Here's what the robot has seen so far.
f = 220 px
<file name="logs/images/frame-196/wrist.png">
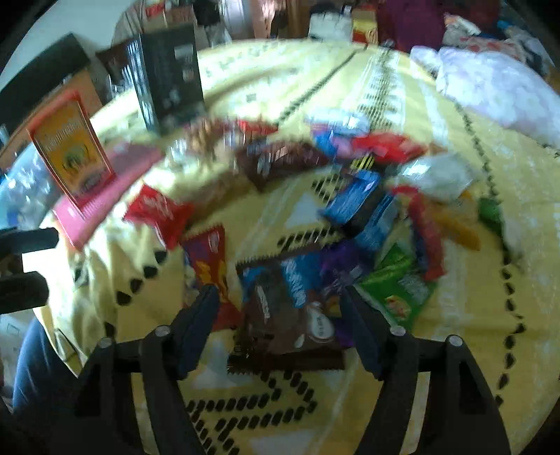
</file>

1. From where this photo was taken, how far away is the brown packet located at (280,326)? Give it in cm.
11.9
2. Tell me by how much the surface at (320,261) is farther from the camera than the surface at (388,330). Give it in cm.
7.4
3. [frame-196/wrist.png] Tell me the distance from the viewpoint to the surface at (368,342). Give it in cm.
6.9
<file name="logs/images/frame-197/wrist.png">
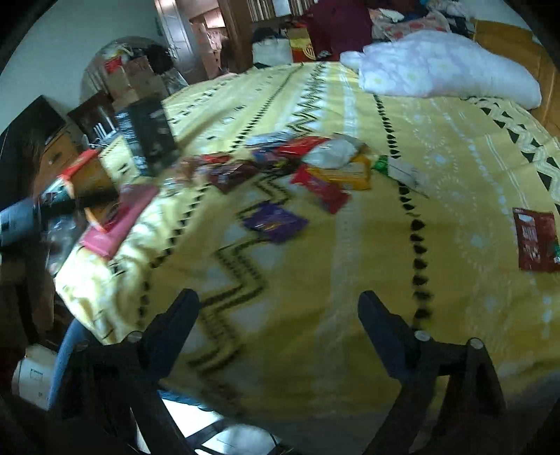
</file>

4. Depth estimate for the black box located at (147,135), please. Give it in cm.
37.2
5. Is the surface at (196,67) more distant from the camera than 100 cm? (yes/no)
yes
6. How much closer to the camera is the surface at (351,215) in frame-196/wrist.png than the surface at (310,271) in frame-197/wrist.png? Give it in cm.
7.4
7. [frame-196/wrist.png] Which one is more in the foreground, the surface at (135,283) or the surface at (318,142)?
surface at (135,283)
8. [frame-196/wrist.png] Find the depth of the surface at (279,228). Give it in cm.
17.8
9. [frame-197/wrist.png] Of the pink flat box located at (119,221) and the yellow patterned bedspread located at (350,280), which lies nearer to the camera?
yellow patterned bedspread
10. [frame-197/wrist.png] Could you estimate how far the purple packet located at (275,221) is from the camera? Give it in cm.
26.6
